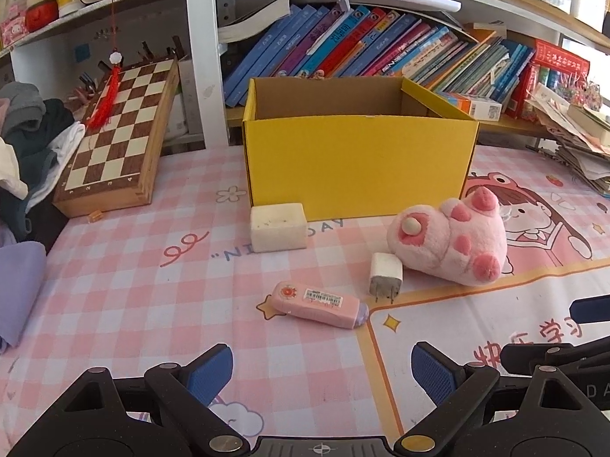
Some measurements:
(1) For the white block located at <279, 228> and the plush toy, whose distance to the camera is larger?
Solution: white block
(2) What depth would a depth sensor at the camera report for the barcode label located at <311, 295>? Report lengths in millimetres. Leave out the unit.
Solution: 250
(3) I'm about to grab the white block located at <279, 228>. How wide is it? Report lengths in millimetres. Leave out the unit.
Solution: 52
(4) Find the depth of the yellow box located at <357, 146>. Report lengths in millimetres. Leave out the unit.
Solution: 289
